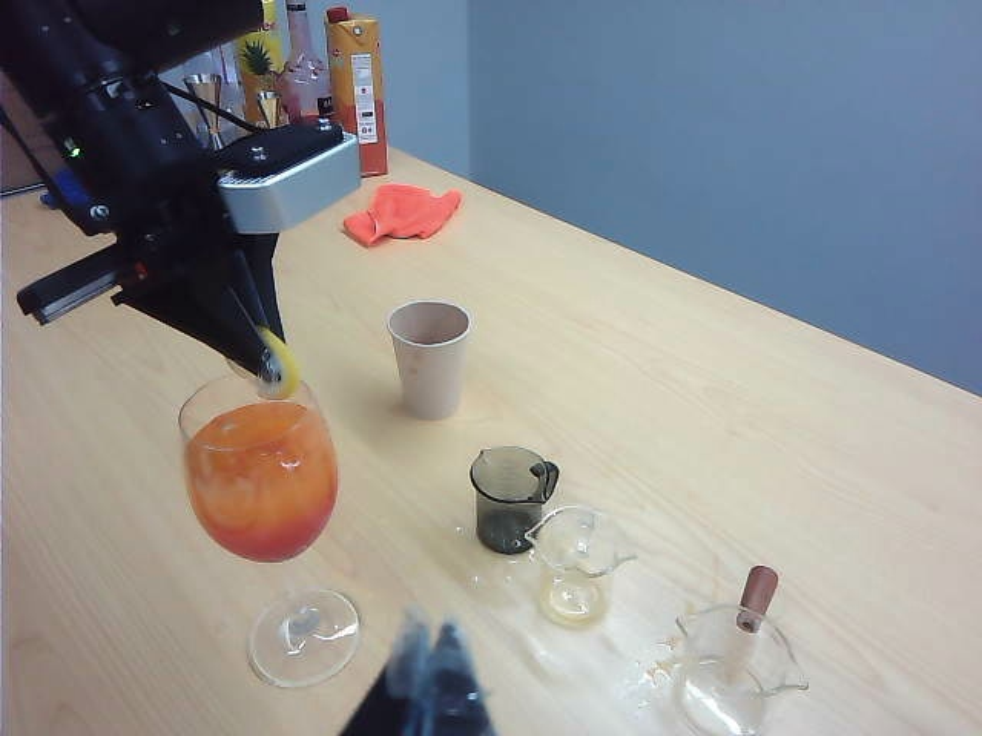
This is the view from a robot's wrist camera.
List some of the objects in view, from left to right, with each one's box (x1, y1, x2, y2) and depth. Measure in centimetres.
1. wine glass: [178, 376, 359, 687], 35.0 cm
2. yellow pineapple carton: [235, 0, 284, 124], 112.4 cm
3. pink glass bottle: [278, 2, 334, 123], 114.6 cm
4. red cloth: [344, 184, 462, 247], 98.3 cm
5. beige cup: [387, 301, 471, 420], 66.9 cm
6. black measuring cup: [471, 446, 559, 554], 55.3 cm
7. clear glass beaker: [525, 506, 637, 626], 53.6 cm
8. clear glass beaker: [674, 604, 809, 736], 45.9 cm
9. brown wooden handle: [736, 566, 778, 632], 46.2 cm

